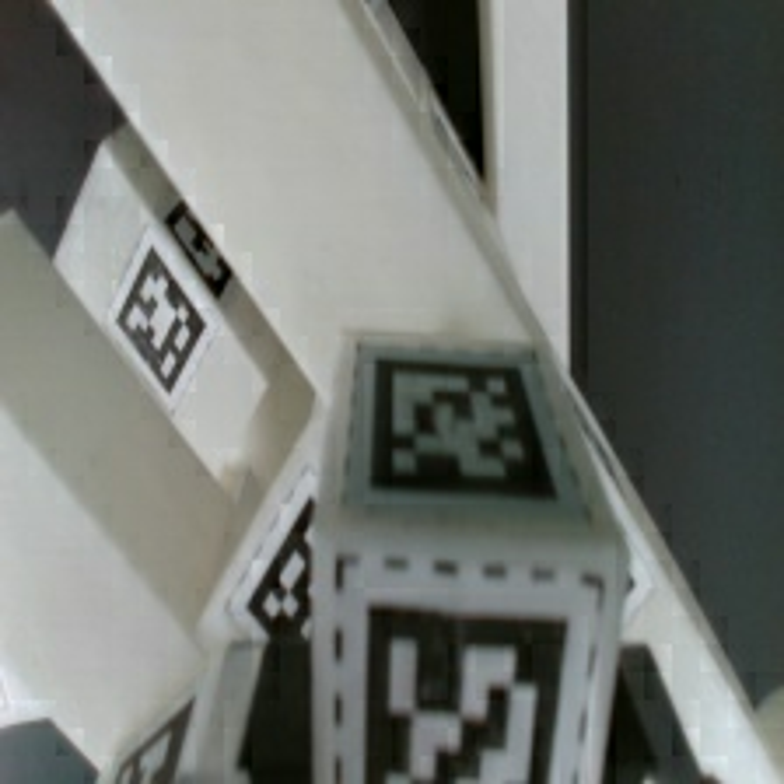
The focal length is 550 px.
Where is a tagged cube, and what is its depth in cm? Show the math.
Pixel: (470, 558)
Endpoints: (316, 561), (624, 561)
Size in the image = 624 - 316 = 308 px
Physical size ≈ 3.1 cm
Distance from the camera = focal length · physical size / size in the image = 550 · 3.1 / 308 = 5.5 cm
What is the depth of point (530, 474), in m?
0.062
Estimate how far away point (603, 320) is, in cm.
20.0
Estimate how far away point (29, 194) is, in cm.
19.1
